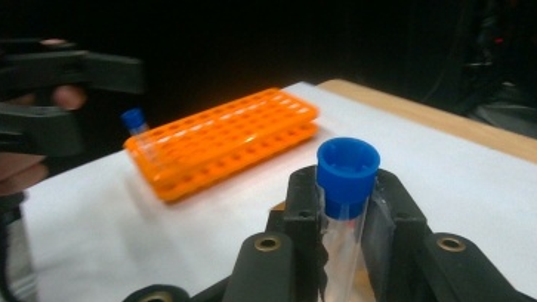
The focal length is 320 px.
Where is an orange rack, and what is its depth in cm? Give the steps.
Pixel: (188, 153)
Edges: (142, 173), (314, 107)
Size in pixels = √((314 - 142)² + (173 - 107)²) = 184 px
Real size ≈ 23.7 cm
Distance from the camera = focal length · real size / size in pixels = 320 · 23.7 / 184 = 41.2 cm
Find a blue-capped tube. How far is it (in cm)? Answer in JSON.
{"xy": [349, 159], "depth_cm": 7.6}
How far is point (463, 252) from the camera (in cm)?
6.6
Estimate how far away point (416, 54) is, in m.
1.48
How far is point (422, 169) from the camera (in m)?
0.40
